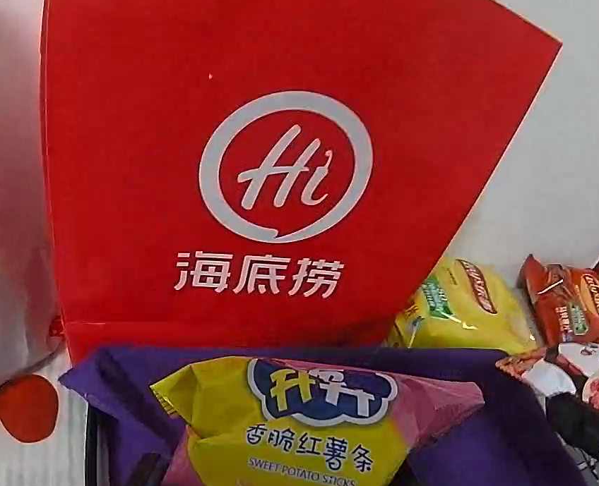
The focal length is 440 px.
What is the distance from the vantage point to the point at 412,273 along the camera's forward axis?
27.1 centimetres

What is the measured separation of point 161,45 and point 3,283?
0.510 feet

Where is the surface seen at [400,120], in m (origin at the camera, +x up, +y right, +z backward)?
(0.061, 0.048, -0.201)

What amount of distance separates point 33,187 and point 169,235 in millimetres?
118

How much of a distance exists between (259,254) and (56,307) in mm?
151

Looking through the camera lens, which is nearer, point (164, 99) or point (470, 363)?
point (164, 99)

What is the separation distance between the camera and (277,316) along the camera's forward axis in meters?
0.263

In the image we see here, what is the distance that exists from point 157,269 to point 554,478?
0.318m

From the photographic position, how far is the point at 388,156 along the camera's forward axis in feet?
0.699

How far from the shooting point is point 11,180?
22.4 cm

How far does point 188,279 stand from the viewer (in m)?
0.232

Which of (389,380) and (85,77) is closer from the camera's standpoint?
(389,380)

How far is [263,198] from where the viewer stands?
0.213m

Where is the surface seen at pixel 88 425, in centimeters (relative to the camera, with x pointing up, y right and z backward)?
(-9.1, -11.1, -19.4)

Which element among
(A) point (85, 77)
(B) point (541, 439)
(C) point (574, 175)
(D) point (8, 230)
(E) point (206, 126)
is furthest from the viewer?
(C) point (574, 175)

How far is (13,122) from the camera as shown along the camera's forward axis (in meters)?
0.225

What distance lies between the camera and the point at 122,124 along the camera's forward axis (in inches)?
6.58

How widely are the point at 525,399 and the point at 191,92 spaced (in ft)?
1.085

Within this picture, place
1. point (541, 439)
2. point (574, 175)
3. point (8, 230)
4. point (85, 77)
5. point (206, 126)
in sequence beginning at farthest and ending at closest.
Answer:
point (574, 175) > point (541, 439) > point (8, 230) > point (206, 126) > point (85, 77)

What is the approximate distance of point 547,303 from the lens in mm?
459

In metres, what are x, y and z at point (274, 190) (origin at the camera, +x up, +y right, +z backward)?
(0.026, -0.012, -0.212)

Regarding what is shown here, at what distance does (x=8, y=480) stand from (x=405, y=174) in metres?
0.276

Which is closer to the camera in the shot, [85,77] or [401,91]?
[85,77]
